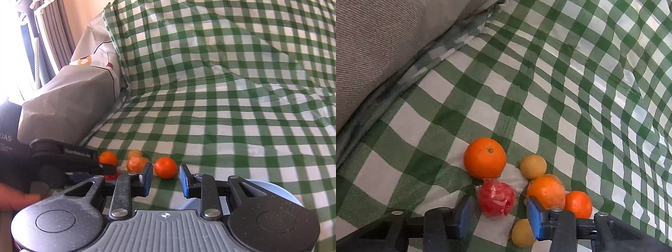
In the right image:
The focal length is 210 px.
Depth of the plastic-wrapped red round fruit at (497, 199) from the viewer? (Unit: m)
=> 0.167 m.
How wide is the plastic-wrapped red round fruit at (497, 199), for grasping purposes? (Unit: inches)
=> 1.3 in.
